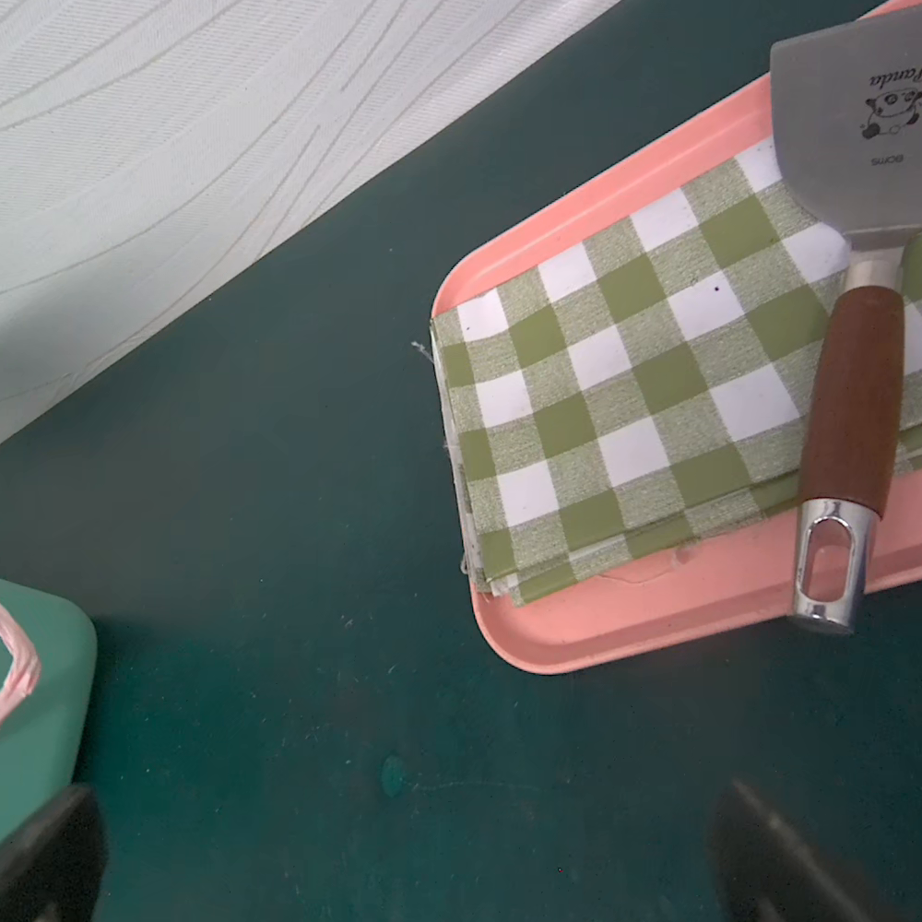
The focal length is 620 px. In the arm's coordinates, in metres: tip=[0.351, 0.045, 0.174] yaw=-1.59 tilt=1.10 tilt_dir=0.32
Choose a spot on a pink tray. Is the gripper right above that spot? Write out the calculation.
Pink tray: pixel (688, 591)
Spot straight below the gripper: (665, 848)
Error right in the image ≈ 0.026 m
Error up in the image ≈ 0.079 m
Image right, in the arm's axes = (cos(yaw), sin(yaw)) = (cos(-1.59), sin(-1.59)) = (-0.019, -1.000)
Image up, in the arm's axes = (-sin(yaw), cos(yaw)) = (1.000, -0.019)
Move = error right × image right + error up × image up = 0.026 × (-0.019, -1.000) + 0.079 × (1.000, -0.019) = (0.079, -0.028) m
New position = tip + move = (0.351, 0.045) + (0.079, -0.028) = (0.430, 0.017) m
Distance to move = √(0.079² + (-0.028)²) = 0.084 m
Lined up (within 0.02 m)? 0.084 ≥ 0.02, so no
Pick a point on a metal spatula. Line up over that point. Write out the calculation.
Metal spatula: pixel (872, 121)
Spot straight below the gripper: (665, 848)
Error right in the image ≈ 0.134 m
Error up in the image ≈ 0.229 m
Image right, in the arm's axes = (cos(yaw), sin(yaw)) = (cos(-1.59), sin(-1.59)) = (-0.019, -1.000)
Image up, in the arm's axes = (-sin(yaw), cos(yaw)) = (1.000, -0.019)
Move = error right × image right + error up × image up = 0.134 × (-0.019, -1.000) + 0.229 × (1.000, -0.019) = (0.226, -0.138) m
New position = tip + move = (0.351, 0.045) + (0.226, -0.138) = (0.577, -0.093) m
Distance to move = √(0.226² + (-0.138)²) = 0.265 m
Lined up before the move (within 0.02 m)? 0.265 ≥ 0.02, so no
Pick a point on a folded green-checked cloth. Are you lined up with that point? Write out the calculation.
Folded green-checked cloth: pixel (642, 351)
Spot straight below the gripper: (665, 848)
Error right in the image ≈ 0.032 m, after correcting for the viewing angle (in raw pixels, the point is left of the landing spot)
Error up in the image ≈ 0.180 m
Image right, in the arm's axes = (cos(yaw), sin(yaw)) = (cos(-1.59), sin(-1.59)) = (-0.019, -1.000)
Image up, in the arm's axes = (-sin(yaw), cos(yaw)) = (1.000, -0.019)
Move = error right × image right + error up × image up = 0.032 × (-0.019, -1.000) + 0.180 × (1.000, -0.019) = (0.179, -0.035) m
New position = tip + move = (0.351, 0.045) + (0.179, -0.035) = (0.530, 0.010) m
Distance to move = √(0.179² + (-0.035)²) = 0.182 m
Lined up (within 0.02 m)? 0.182 ≥ 0.02, so no
